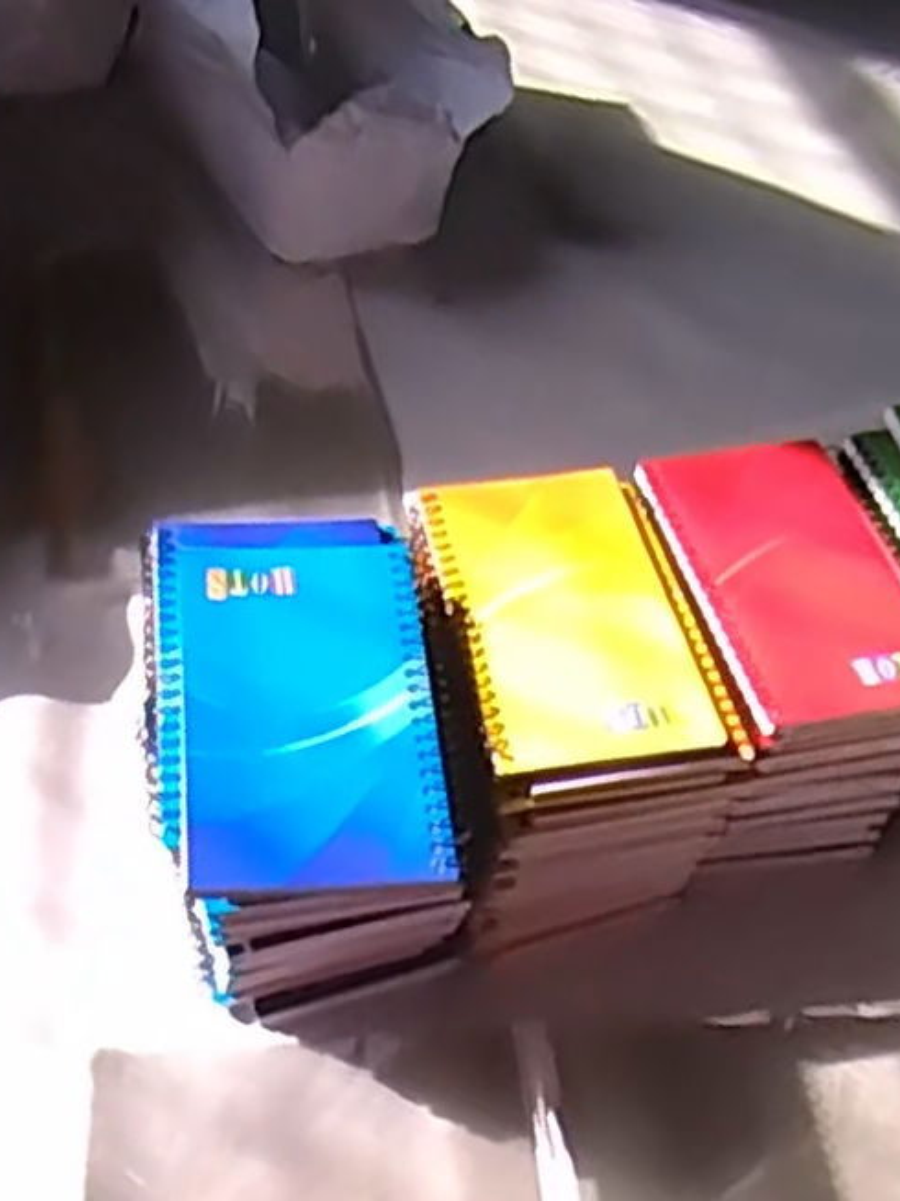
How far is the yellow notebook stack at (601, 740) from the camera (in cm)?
52.8
